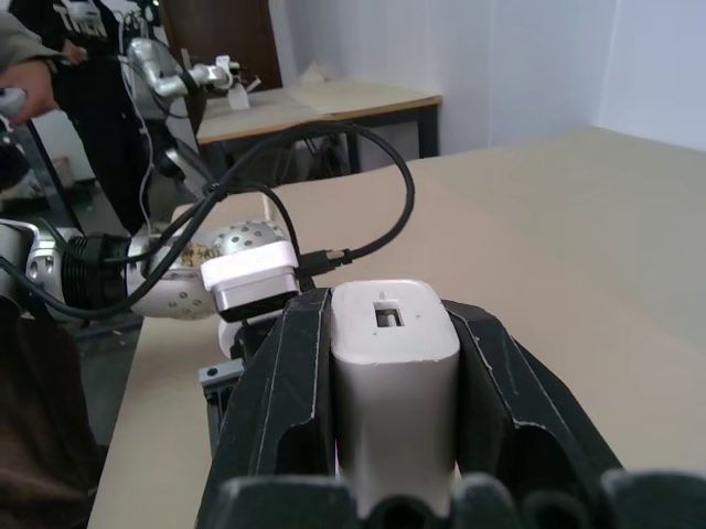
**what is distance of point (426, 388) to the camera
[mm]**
72

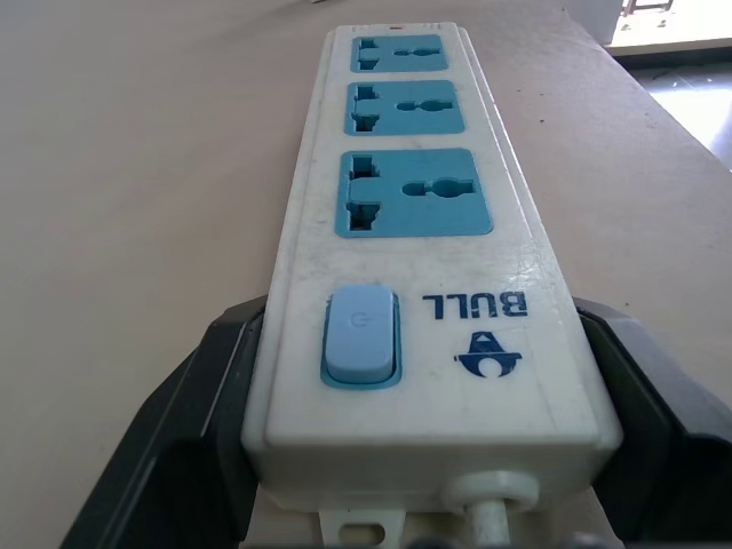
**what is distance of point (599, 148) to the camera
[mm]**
161

